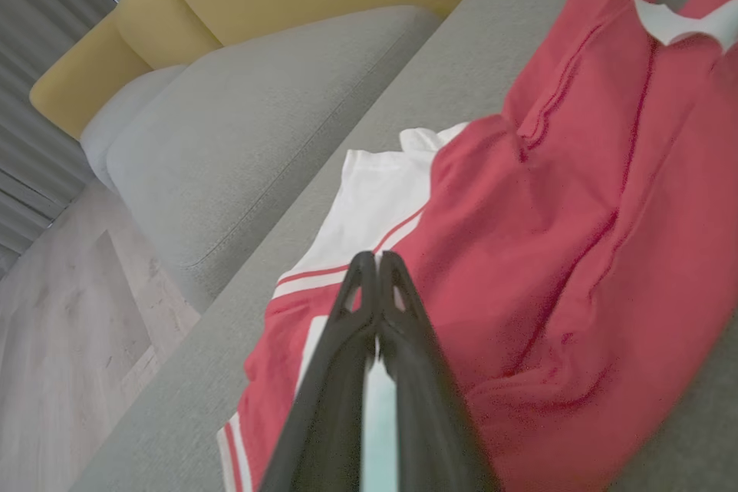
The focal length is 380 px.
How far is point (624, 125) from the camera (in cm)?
14.7
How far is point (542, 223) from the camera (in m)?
0.143
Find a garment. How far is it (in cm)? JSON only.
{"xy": [575, 208], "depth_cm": 14.2}
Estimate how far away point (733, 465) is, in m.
0.100
